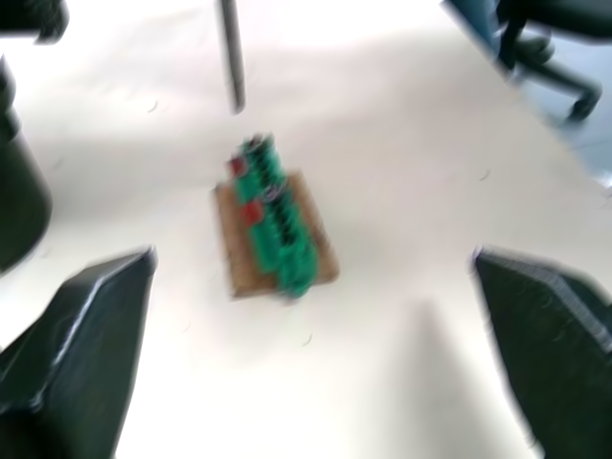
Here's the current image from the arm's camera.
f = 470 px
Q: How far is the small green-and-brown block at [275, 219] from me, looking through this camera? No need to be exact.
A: 12 centimetres
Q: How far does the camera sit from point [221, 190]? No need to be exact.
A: 15 centimetres
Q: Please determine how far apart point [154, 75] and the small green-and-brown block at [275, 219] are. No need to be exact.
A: 11 centimetres
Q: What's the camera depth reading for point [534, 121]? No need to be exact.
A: 18 centimetres
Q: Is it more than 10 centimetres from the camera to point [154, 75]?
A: Yes
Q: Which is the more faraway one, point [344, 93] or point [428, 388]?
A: Point [344, 93]
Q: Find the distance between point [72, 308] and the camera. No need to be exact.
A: 7 centimetres
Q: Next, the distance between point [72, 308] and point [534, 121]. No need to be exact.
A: 17 centimetres
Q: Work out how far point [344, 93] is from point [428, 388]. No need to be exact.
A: 12 centimetres
